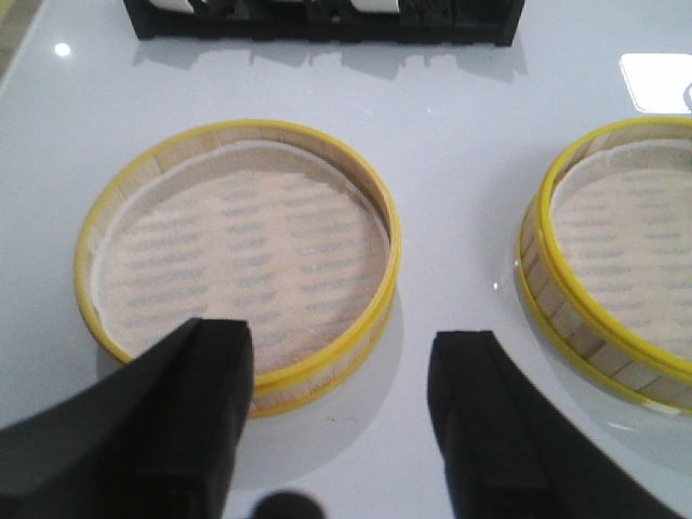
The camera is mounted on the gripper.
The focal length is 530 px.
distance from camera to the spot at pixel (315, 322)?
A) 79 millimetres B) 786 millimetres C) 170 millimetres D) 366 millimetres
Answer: D
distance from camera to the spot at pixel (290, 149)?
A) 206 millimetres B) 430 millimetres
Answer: B
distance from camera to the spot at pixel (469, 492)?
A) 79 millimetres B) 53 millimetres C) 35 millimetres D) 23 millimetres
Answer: A
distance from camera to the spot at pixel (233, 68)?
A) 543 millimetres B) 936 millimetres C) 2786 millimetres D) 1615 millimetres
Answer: A
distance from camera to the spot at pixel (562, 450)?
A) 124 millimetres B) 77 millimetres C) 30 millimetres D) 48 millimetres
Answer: B
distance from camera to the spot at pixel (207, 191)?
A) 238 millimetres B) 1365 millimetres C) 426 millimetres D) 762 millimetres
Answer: C
